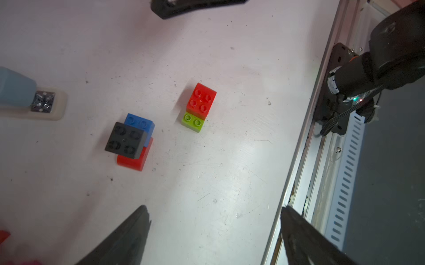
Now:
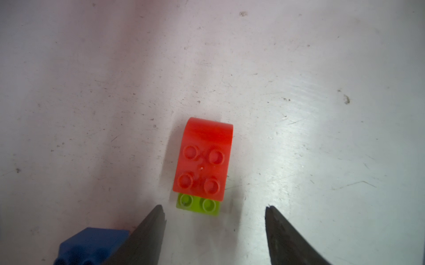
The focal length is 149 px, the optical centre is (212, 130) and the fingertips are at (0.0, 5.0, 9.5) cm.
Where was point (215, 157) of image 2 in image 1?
[207, 98]
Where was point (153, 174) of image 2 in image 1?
[169, 108]
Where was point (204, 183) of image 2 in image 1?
[200, 106]
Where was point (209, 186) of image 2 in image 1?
[202, 110]
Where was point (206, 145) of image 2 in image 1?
[204, 92]
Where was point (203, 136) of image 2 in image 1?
[203, 89]
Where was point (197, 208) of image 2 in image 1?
[192, 123]
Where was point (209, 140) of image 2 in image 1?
[206, 91]
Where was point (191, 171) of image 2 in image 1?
[196, 102]
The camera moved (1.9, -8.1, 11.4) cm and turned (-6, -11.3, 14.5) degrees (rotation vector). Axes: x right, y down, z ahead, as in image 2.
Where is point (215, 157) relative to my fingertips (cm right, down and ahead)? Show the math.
Match in image 1: (207, 98)
Lens distortion: small, but non-square pixels can throw off triangulation
Depth by eye: about 9.4 cm
Right of the camera = (x - centre x) * depth / focal length = (215 - 212) * 9.4 / 149 = 0.2 cm
Down from the camera = (y - centre y) * depth / focal length = (157 - 130) * 9.4 / 149 = 1.7 cm
From the fingertips = (right, down, depth) - fingertips = (0.2, 1.7, 9.4) - (0.0, 5.0, 9.5) = (0.2, -3.3, -0.1) cm
Is that point where the fingertips would close? no
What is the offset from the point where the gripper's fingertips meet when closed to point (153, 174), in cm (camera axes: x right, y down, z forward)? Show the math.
Match in image 1: (169, 108)
Lens distortion: small
Corrected for the turn = (169, 108) rotated by (6, 11.3, -14.5) degrees = (193, 101)
Parallax in y = 101 - 174 = -73 px
Pixels from centre = 101 - 130 = -29 px
Depth = (focal length * move down - pixels from centre * move ahead) / parallax = (149 * (-8.1) - (-29) * 11.4) / (-73) = (-1206.9 - (-330.6)) / (-73) = -876.3 / (-73) = 12.0 cm
Right of the camera: about -4.8 cm
Down from the camera: about 3.4 cm
From the fingertips = (right, down, depth) - fingertips = (-4.8, 3.4, 12.0) - (0.0, 5.0, 9.5) = (-4.8, -1.6, 2.5) cm
Is that point where the fingertips would close? no
